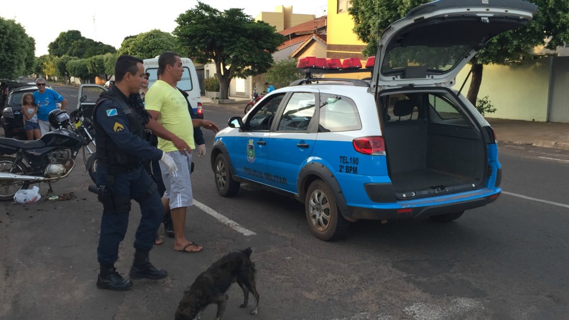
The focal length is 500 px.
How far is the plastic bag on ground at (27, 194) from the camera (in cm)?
700.4
